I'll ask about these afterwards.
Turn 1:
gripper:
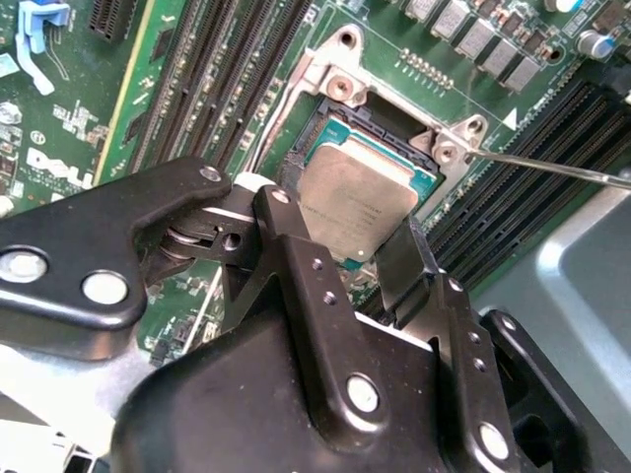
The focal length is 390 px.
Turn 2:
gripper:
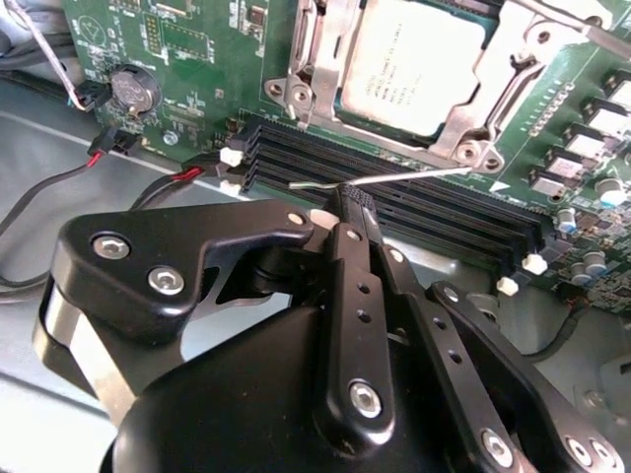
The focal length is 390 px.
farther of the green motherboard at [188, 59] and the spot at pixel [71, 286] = green motherboard at [188, 59]
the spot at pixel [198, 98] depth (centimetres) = 17.7
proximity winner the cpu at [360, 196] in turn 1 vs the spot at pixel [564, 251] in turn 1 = cpu at [360, 196] in turn 1
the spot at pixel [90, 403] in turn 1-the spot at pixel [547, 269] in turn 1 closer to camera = spot at pixel [90, 403] in turn 1
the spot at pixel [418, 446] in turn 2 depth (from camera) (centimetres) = 6.7
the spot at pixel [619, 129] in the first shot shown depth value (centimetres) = 14.0
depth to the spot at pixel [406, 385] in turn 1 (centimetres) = 7.7
